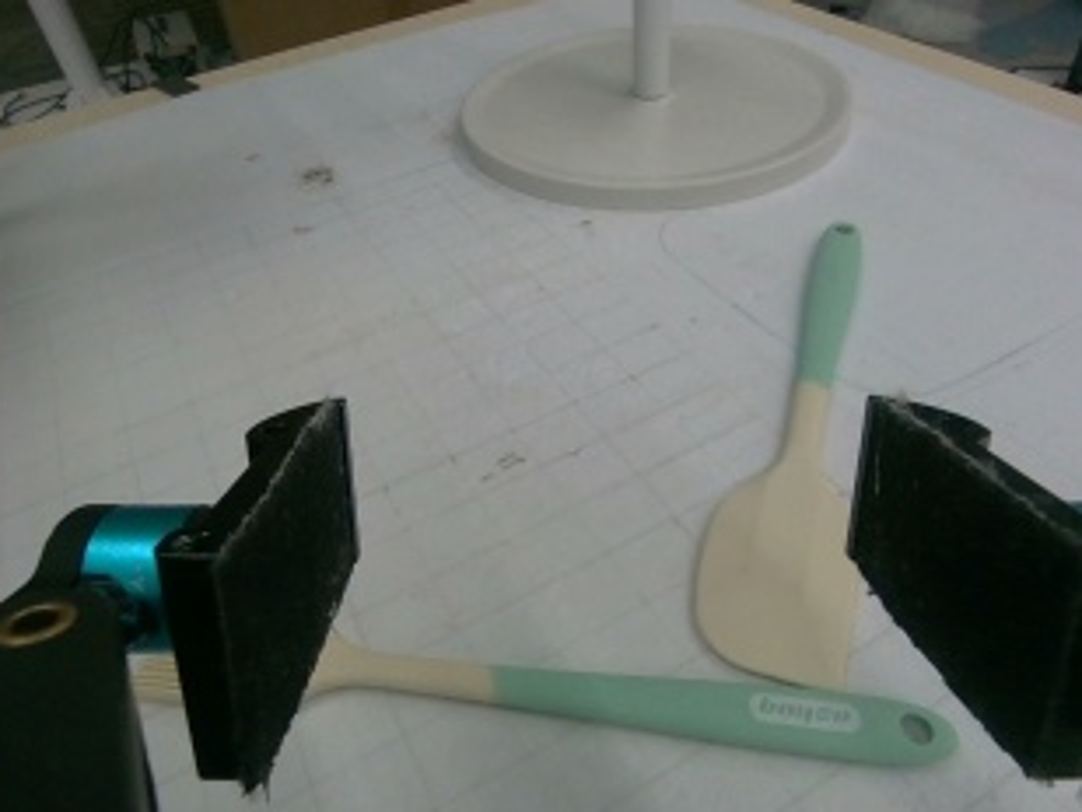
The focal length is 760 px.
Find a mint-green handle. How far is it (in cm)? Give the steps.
Position in the image: (779, 719)
Edge pixels: (494, 681), (955, 741)
Size in the image = √((955 - 494)² + (741 - 681)²) = 465 px
True size ≈ 10.5 cm
Depth = focal length × true size / size in the image = 760 × 10.5 / 465 = 17.2 cm
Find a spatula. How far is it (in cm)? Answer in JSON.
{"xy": [775, 579], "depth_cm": 20.4}
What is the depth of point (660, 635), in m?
0.198
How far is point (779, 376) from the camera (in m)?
0.262
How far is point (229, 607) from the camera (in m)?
0.068
